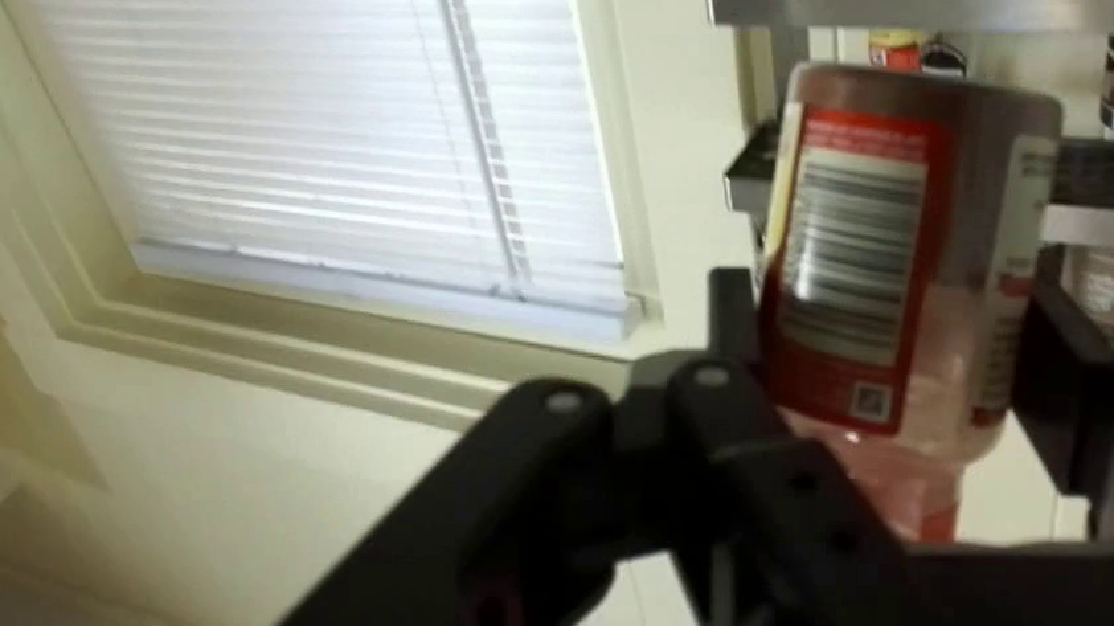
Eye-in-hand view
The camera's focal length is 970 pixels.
If the arm reached for the image centre instead of the barcode, which way would it need to shift to reach the barcode, left or right?
Answer:
right
Should a centred tool travel away from or towards the right side of the frame to grab the barcode?
Answer:
towards
